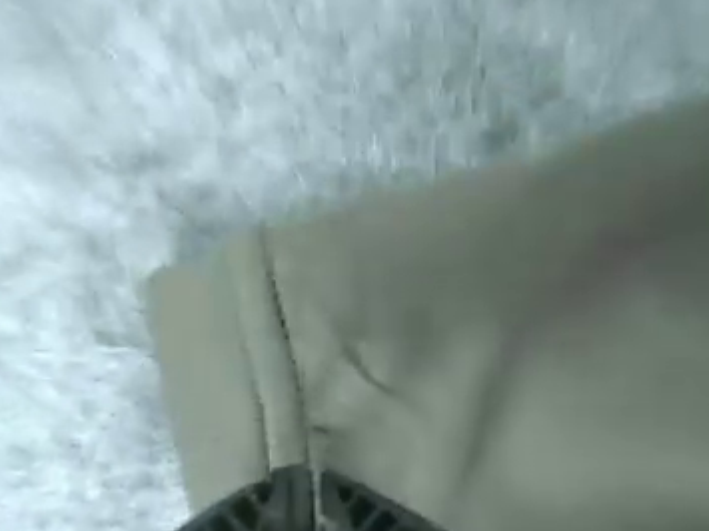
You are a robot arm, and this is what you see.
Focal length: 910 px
distance between the surface at (510, 268) and the surface at (598, 226)	1.6 cm
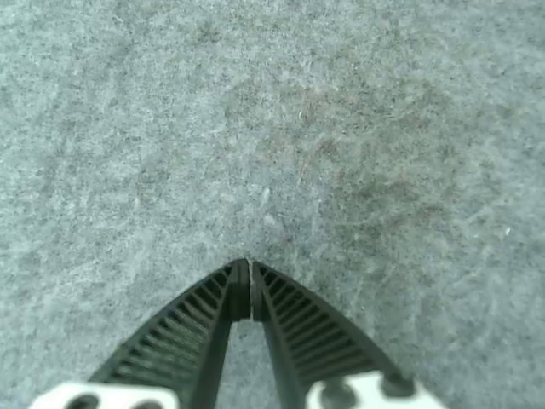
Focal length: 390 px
distance between the surface at (516, 382) and the surface at (387, 29)	16.0 cm
